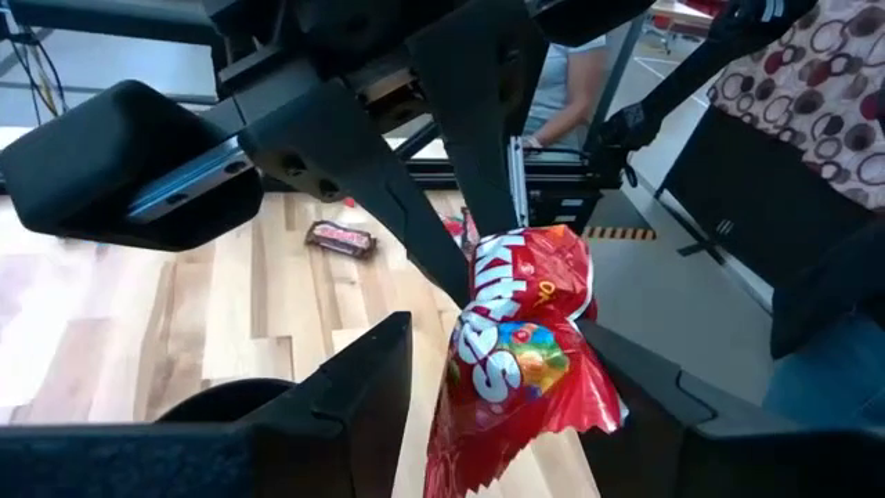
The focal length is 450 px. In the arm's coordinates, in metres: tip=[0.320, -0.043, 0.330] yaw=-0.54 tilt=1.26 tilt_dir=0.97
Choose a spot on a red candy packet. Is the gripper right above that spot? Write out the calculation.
Red candy packet: pixel (527, 386)
Going straight down, the gripper lands at: (487, 331)
Error right in the image ~ 0.004 m
Error up in the image ~ -0.023 m
Image right, in the arm's axes = (cos(yaw), sin(yaw)) = (cos(-0.54), sin(-0.54)) = (0.858, -0.514)
Image up, in the arm's axes = (-sin(yaw), cos(yaw)) = (0.514, 0.858)
Move = error right * image right + error up * image up = 0.004 * (0.858, -0.514) + (-0.023) * (0.514, 0.858) = (-0.008, -0.022) m
New position = tip + move = (0.320, -0.043) + (-0.008, -0.022) = (0.312, -0.065) m
Length of the move = sqrt((-0.008)**2 + (-0.022)**2) = 0.023 m
Lined up (within 0.02 m)? 0.023 >= 0.02, so no
